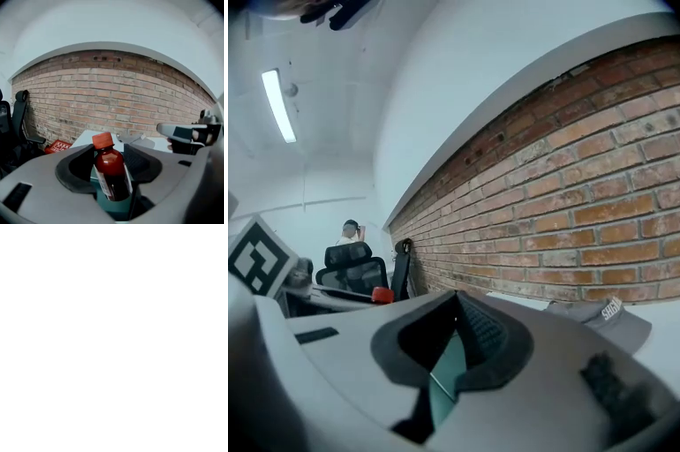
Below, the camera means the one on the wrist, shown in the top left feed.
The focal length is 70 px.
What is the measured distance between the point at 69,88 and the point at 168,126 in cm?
67.2

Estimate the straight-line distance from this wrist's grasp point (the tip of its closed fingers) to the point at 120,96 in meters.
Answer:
0.441

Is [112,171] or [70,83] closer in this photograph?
[112,171]

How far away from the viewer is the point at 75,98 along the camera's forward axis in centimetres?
51.9

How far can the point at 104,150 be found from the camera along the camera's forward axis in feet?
0.269

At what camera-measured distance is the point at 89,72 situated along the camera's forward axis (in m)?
0.475

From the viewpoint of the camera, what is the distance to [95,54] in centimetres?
43.9

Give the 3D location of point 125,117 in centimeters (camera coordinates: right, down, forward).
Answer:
(11.1, 4.9, 54.2)

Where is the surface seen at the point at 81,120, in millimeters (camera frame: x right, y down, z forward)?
(-272, 77, 555)

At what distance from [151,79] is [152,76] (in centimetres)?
2.9

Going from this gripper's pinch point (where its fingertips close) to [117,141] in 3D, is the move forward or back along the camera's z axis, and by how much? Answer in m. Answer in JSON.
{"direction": "forward", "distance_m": 0.365}

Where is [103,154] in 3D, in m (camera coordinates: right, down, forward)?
(-0.011, 0.056, 0.079)

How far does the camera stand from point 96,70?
0.472 meters

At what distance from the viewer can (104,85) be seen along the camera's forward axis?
0.494 metres

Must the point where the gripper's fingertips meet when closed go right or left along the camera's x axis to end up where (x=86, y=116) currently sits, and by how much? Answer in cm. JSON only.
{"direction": "left", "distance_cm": 22.3}

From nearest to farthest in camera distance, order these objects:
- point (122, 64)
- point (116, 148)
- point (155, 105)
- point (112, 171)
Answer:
point (112, 171) → point (116, 148) → point (122, 64) → point (155, 105)

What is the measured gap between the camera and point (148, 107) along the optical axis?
20.52 inches

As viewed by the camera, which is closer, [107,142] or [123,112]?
[107,142]

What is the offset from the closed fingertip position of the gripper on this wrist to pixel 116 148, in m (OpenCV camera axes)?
(0.027, 0.185, 0.295)

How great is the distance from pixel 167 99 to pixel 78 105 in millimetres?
806

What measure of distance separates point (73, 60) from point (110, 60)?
0.338 metres

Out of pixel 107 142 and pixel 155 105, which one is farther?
pixel 155 105

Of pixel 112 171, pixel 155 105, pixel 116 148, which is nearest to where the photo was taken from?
pixel 112 171

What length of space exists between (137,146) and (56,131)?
862 mm

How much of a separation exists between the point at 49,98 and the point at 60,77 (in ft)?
0.872

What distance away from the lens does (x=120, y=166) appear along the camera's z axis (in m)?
0.073

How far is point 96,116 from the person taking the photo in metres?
0.544
